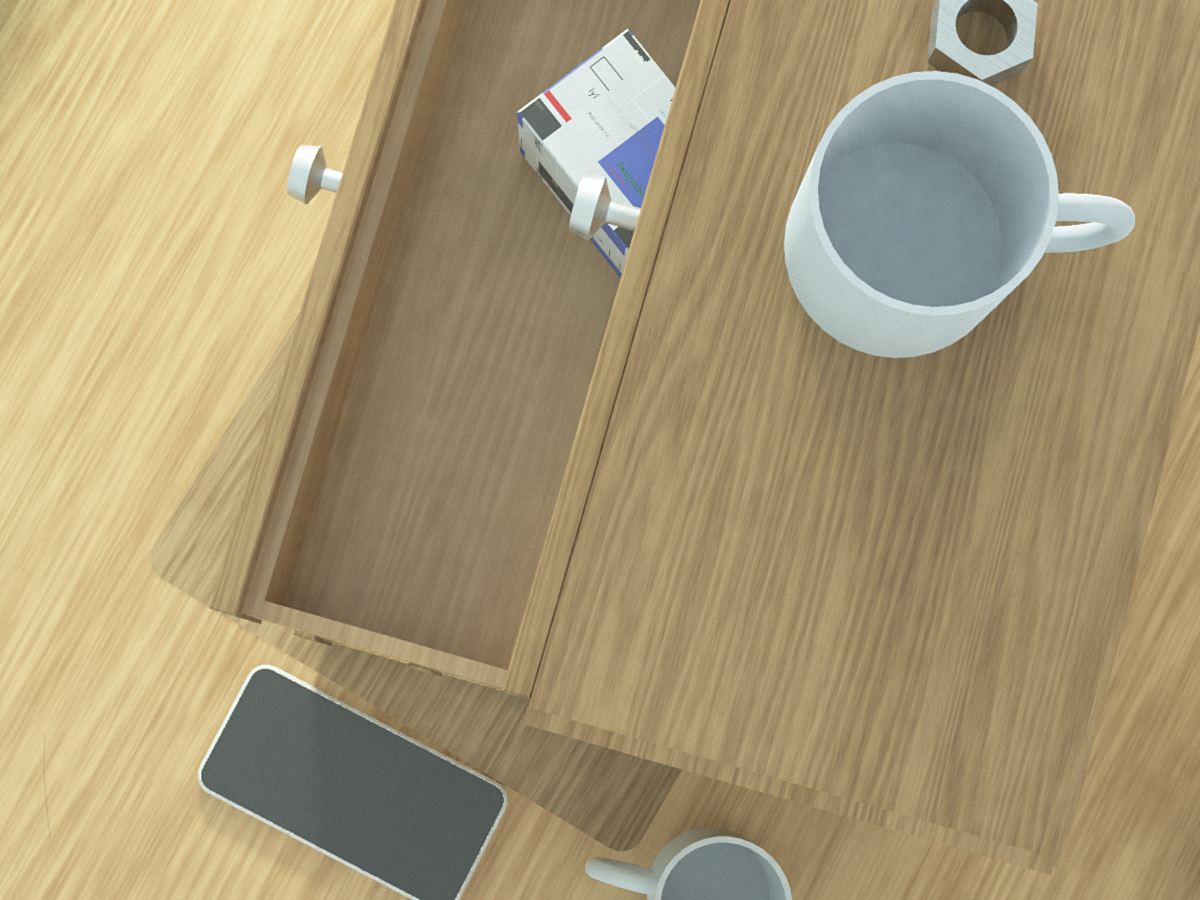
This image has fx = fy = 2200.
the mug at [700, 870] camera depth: 121 cm.
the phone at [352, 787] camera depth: 121 cm.
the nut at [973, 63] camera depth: 86 cm.
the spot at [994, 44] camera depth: 88 cm.
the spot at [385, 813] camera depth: 120 cm.
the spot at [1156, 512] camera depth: 124 cm.
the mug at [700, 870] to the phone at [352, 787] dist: 20 cm.
